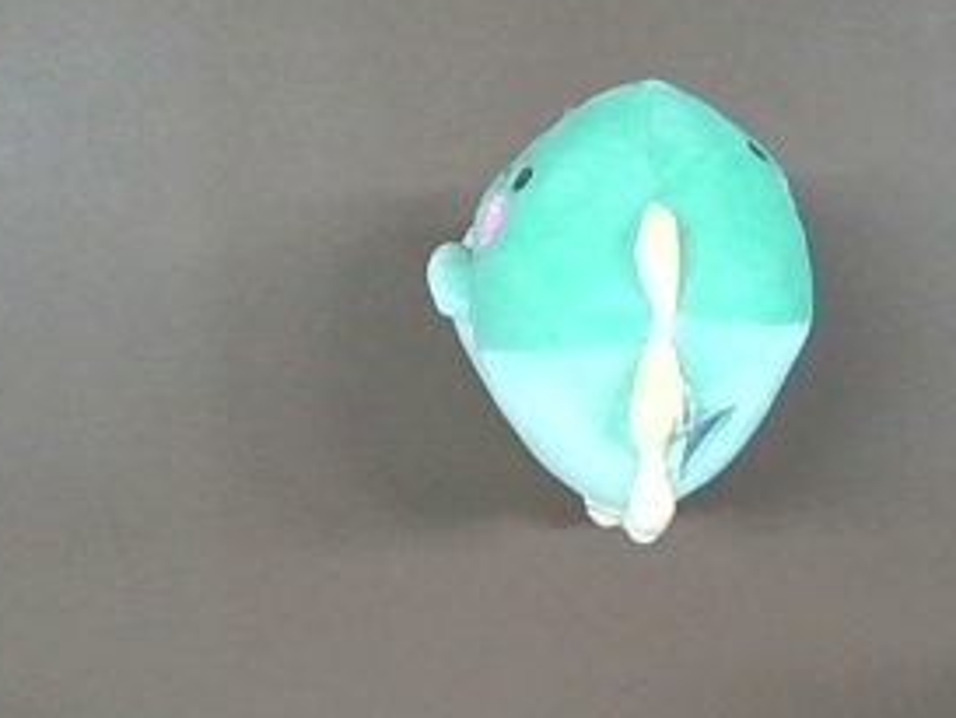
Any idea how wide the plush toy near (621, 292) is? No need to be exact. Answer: 109 millimeters
